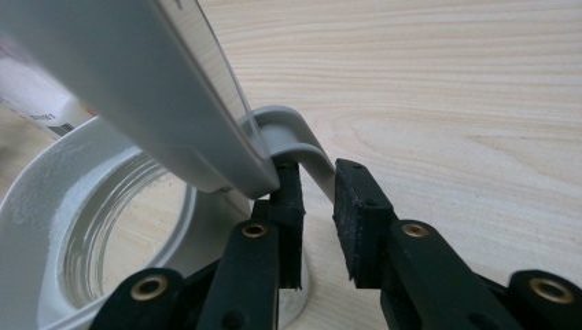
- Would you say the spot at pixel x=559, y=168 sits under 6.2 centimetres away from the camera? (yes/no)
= No.
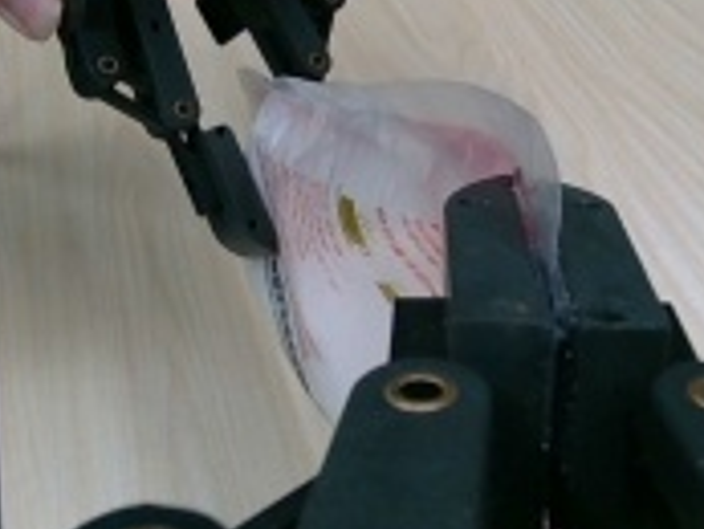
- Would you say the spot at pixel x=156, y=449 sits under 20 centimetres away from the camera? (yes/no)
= No.
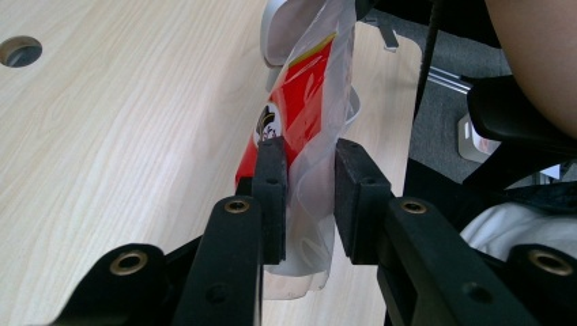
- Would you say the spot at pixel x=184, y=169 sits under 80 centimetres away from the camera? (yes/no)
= Yes.
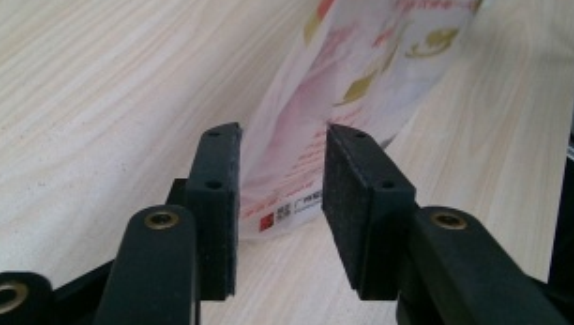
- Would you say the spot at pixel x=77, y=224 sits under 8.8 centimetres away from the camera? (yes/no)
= No.
